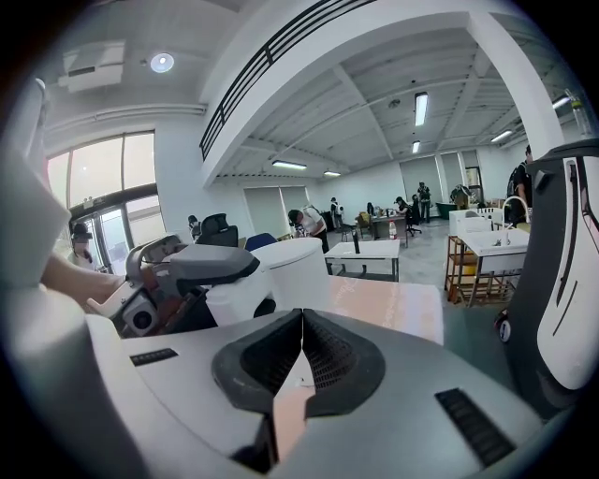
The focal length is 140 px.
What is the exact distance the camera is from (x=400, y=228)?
3025 mm

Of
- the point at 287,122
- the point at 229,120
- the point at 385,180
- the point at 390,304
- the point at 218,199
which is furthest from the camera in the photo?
the point at 385,180

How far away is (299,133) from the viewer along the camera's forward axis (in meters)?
2.511

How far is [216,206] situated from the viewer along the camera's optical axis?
140.32 inches

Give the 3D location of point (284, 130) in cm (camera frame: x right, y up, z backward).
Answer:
(-33.2, 207.5, -229.8)

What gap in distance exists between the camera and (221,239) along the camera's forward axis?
1.289 metres

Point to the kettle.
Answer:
(299, 270)

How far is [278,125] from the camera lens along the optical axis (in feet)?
6.951

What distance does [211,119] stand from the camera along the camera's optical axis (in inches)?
91.59

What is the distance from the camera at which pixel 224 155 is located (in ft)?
7.118

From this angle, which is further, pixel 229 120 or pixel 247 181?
pixel 247 181

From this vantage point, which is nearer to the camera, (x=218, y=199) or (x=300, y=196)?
(x=218, y=199)

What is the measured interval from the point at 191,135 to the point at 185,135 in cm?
16.2

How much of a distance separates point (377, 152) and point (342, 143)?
1.721 meters

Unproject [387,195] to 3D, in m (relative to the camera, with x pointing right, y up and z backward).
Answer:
(3.228, 1.647, -4.676)

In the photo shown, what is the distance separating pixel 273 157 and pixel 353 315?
11.906 ft

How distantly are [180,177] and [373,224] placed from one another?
202.71 inches

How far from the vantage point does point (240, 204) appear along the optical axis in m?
4.044
